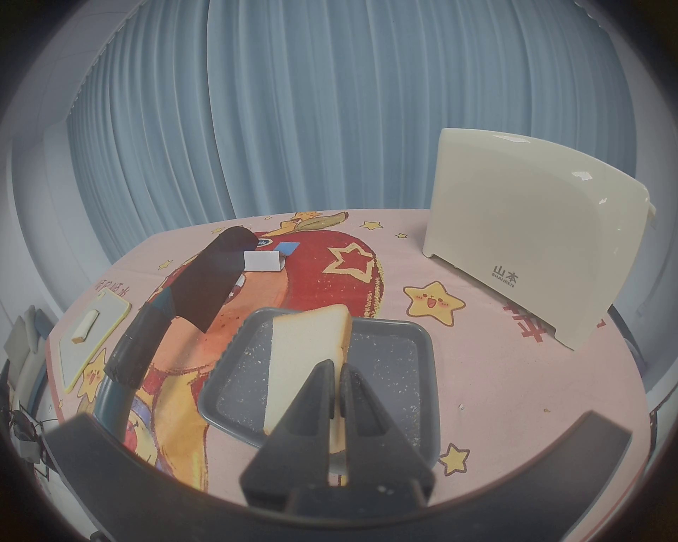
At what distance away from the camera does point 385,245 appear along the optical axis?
0.267 metres

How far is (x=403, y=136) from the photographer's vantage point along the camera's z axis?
67.7 cm

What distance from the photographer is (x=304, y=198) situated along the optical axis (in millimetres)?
906

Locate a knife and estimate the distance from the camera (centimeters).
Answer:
(184, 296), 13.2 centimeters

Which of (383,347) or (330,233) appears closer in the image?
(383,347)

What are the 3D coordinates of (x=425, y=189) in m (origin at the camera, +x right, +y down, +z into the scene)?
(0.414, -0.393, 0.787)

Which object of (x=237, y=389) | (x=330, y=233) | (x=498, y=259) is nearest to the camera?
(x=237, y=389)

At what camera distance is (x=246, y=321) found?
151mm

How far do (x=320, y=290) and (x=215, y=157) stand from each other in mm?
1087

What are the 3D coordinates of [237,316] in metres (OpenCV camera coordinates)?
(-0.106, 0.047, 0.175)

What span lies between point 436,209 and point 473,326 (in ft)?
0.441

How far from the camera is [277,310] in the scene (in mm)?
161

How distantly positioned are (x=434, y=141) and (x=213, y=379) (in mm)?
1002

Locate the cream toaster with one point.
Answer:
[530,219]

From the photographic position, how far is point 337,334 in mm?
96

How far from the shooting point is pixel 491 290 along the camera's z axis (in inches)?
6.63

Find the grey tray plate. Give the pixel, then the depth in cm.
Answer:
(396, 353), 12.7 cm

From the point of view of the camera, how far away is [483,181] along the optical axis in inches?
5.20

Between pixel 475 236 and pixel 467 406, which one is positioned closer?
pixel 467 406

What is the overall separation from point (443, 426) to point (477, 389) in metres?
0.038
